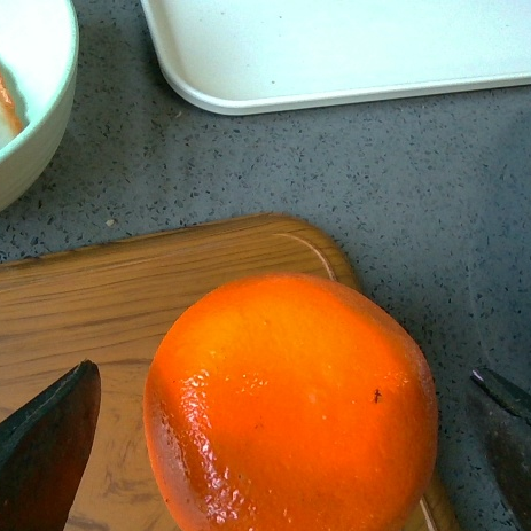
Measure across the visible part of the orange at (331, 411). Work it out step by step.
Real size ~ 6.5 cm
Endpoints: (143, 411), (437, 411)
Apparent size = 437 - 143 = 294 px
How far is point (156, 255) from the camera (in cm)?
16.7
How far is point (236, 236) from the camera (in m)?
0.18
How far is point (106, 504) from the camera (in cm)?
13.4
